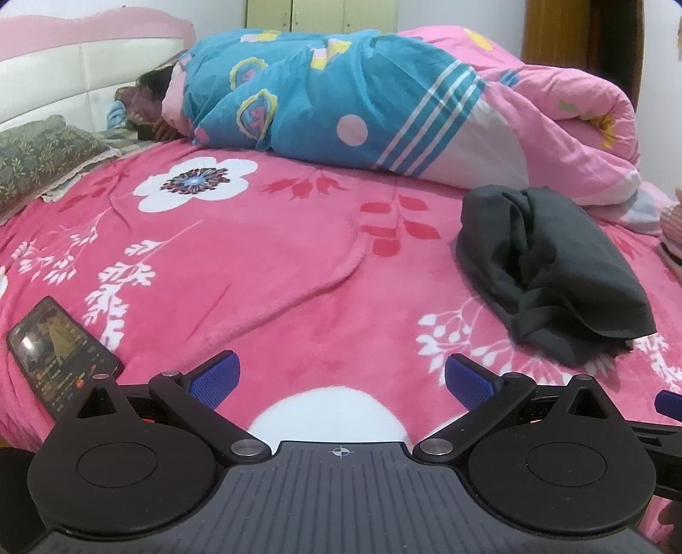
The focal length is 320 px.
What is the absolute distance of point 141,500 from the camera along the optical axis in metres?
0.039

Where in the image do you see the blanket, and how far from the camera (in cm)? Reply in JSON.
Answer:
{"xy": [256, 277], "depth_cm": 28.7}

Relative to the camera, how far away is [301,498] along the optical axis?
0.048 meters

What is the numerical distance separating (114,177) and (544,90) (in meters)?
0.908

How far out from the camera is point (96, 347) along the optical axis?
18.9 cm

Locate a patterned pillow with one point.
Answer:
(39, 158)

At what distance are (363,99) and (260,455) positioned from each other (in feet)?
1.712

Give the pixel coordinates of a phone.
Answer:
(60, 356)

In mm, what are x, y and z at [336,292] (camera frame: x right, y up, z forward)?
(-5, -10, 278)

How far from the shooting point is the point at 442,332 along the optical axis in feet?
0.806

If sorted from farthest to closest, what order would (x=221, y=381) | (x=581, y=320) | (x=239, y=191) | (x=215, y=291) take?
1. (x=239, y=191)
2. (x=215, y=291)
3. (x=581, y=320)
4. (x=221, y=381)

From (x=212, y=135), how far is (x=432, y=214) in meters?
0.515

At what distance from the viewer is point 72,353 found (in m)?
0.180

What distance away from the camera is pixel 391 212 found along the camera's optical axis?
17.13 inches

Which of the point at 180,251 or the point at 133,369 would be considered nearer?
the point at 133,369

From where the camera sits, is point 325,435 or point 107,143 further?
point 107,143

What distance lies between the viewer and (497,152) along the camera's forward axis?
0.433 meters

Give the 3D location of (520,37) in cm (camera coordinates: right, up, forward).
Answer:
(131.0, 179.7, 156.1)

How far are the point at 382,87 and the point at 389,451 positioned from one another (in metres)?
0.521

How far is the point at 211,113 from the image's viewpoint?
0.593 meters
